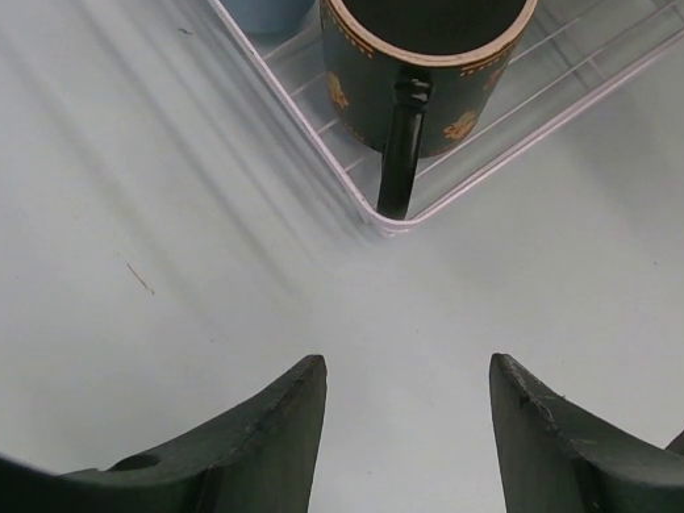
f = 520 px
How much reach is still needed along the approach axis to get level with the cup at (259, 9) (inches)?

10.1 inches.

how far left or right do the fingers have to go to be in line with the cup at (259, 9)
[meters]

0.090 meters left.

